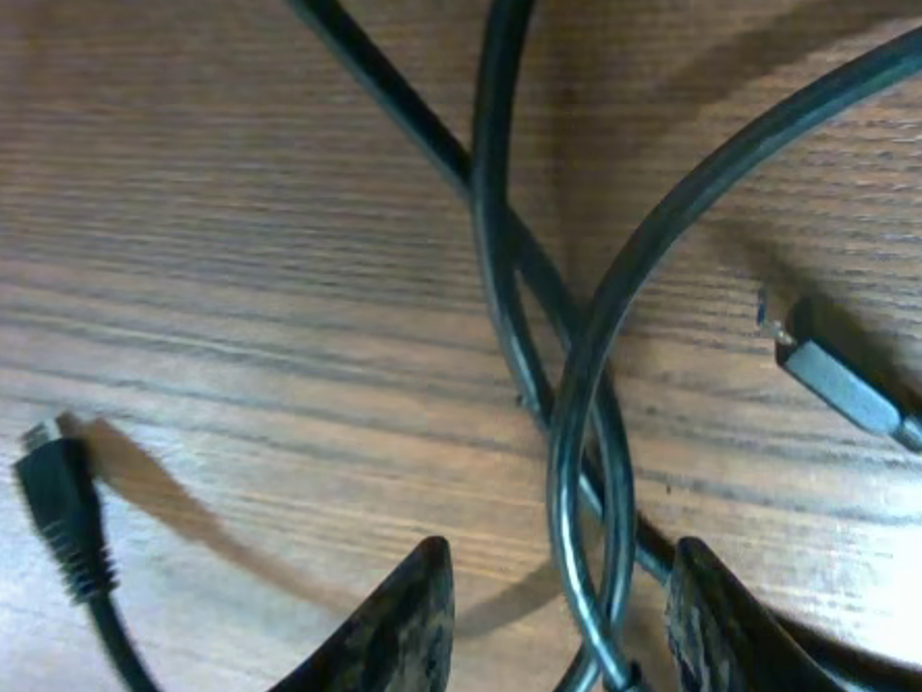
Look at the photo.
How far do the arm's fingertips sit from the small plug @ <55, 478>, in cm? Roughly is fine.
approx 14 centimeters
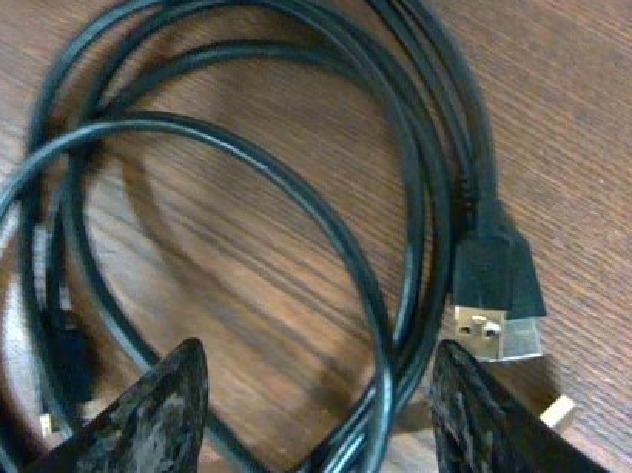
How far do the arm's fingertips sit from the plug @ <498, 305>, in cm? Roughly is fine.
approx 6 centimeters
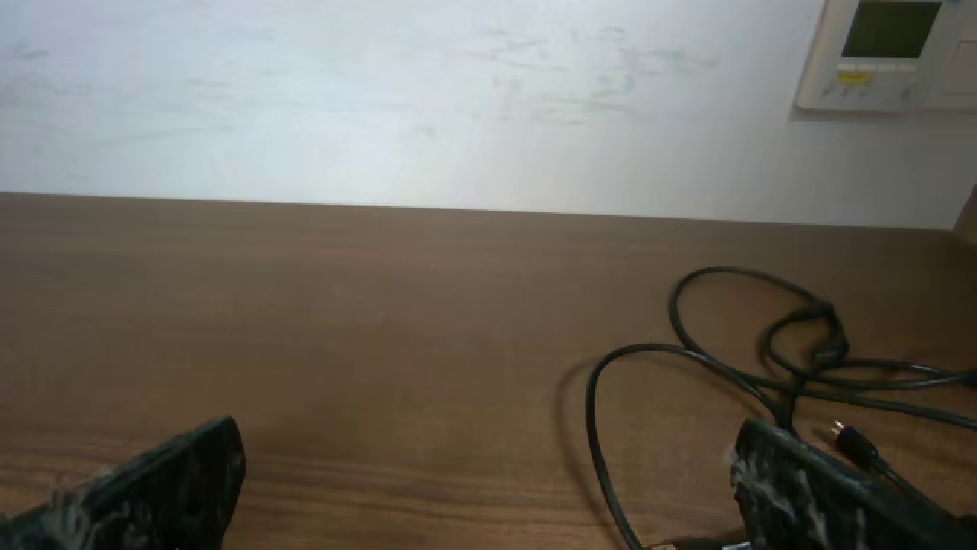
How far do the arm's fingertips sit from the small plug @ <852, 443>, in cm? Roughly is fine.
approx 31 centimeters
